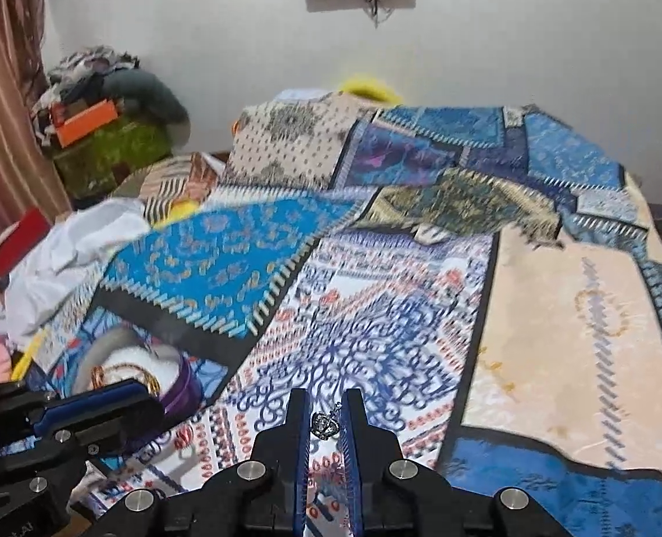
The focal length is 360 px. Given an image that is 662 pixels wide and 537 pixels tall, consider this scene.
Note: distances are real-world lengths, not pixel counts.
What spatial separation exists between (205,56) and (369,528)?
5.897 feet

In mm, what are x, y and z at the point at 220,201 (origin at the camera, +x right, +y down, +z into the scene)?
(-196, -123, 616)

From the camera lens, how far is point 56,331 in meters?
0.347

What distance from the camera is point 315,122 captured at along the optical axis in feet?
2.064

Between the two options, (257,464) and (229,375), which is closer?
(257,464)

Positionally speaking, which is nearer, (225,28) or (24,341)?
(24,341)

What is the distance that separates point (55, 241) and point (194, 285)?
0.706m

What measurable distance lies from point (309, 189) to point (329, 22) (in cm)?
107.1

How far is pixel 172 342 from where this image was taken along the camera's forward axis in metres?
0.280

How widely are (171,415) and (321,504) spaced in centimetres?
12.2

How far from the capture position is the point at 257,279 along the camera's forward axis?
0.321m

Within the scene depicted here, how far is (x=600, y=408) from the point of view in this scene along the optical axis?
16.4cm

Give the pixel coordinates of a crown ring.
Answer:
[326, 424]

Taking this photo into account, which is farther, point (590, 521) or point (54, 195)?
point (54, 195)

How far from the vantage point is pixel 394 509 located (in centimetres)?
6.5

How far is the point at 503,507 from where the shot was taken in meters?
0.058

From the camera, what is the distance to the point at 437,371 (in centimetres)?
19.0

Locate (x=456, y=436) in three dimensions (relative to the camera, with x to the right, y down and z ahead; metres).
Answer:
(0.062, 0.080, 0.154)
